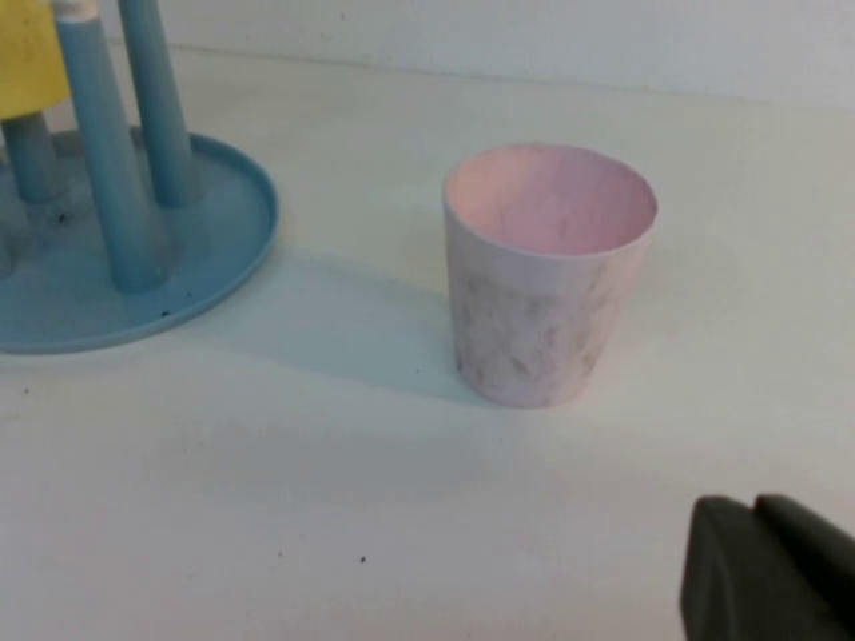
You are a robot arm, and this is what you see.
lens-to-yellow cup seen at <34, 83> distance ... 15.3 inches.
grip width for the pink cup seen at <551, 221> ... 2.7 inches.
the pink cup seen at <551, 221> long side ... 4.2 inches.
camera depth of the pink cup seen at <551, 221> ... 13.3 inches.
